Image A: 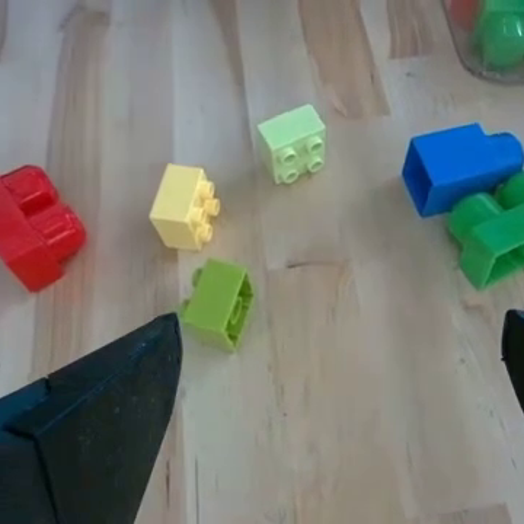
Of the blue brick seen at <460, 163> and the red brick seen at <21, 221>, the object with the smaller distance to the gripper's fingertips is the blue brick.
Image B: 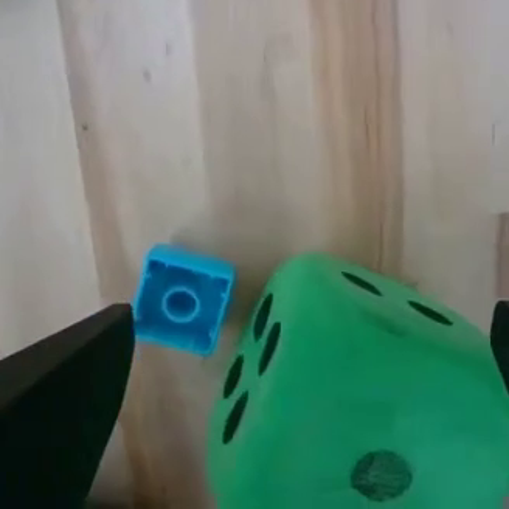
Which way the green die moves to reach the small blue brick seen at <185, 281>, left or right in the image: left.
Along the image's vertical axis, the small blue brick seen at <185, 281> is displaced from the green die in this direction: up.
